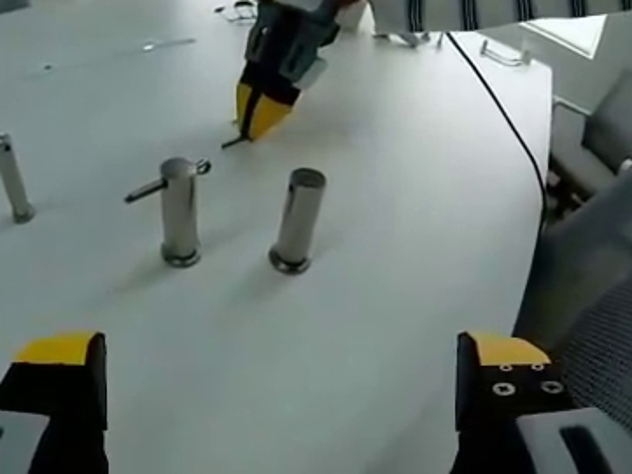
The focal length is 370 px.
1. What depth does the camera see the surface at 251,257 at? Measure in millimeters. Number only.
231
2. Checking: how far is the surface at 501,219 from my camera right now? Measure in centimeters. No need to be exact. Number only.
33
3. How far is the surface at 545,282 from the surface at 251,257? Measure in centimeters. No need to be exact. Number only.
26
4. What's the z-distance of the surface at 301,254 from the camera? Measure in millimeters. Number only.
225
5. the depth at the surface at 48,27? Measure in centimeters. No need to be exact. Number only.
50
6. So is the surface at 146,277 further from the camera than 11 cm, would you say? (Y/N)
Y.
